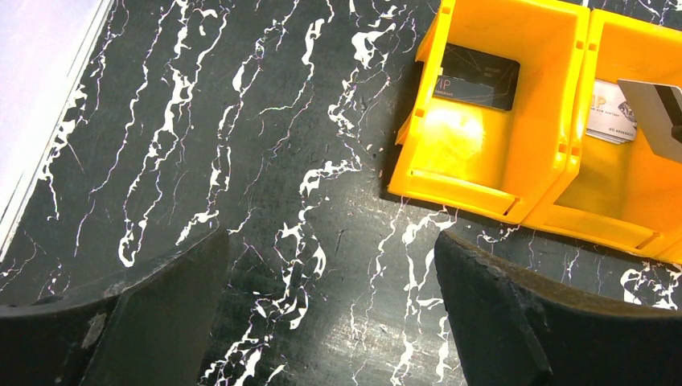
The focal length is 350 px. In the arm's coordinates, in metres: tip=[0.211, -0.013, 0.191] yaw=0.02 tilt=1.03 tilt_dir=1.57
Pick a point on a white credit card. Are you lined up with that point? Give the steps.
White credit card: at (612, 124)
Spot straight below the gripper: (325, 243)
Error right in the picture ~ 0.283 m
Error up in the picture ~ 0.116 m
Picture right, in the arm's axes = (cos(yaw), sin(yaw)) = (cos(0.02), sin(0.02)) = (1.000, 0.020)
Picture up, in the arm's axes = (-sin(yaw), cos(yaw)) = (-0.020, 1.000)
Move = error right * picture right + error up * picture up = 0.283 * (1.000, 0.020) + 0.116 * (-0.020, 1.000) = (0.281, 0.122) m
Target = tip + move = (0.211, -0.013) + (0.281, 0.122) = (0.492, 0.109) m
Distance to move = sqrt(0.281**2 + 0.122**2) = 0.306 m
Lined up (within 0.02 m)? 0.306 >= 0.02, so no
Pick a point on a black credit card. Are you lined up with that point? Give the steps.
Black credit card: at (479, 78)
Spot straight below the gripper: (325, 243)
Error right in the picture ~ 0.153 m
Error up in the picture ~ 0.163 m
Picture right, in the arm's axes = (cos(yaw), sin(yaw)) = (cos(0.02), sin(0.02)) = (1.000, 0.020)
Picture up, in the arm's axes = (-sin(yaw), cos(yaw)) = (-0.020, 1.000)
Move = error right * picture right + error up * picture up = 0.153 * (1.000, 0.020) + 0.163 * (-0.020, 1.000) = (0.150, 0.166) m
Target = tip + move = (0.211, -0.013) + (0.150, 0.166) = (0.361, 0.153) m
Distance to move = sqrt(0.150**2 + 0.166**2) = 0.224 m
Lined up (within 0.02 m)? 0.224 >= 0.02, so no
